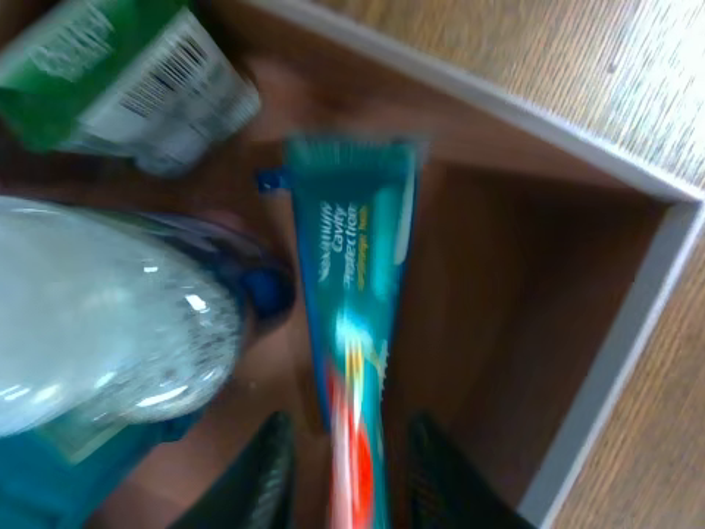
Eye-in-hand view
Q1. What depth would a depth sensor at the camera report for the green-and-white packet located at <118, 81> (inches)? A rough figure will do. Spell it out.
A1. Five inches

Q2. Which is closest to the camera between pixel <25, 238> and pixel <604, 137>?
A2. Pixel <25, 238>

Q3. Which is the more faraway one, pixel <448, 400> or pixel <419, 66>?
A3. Pixel <448, 400>

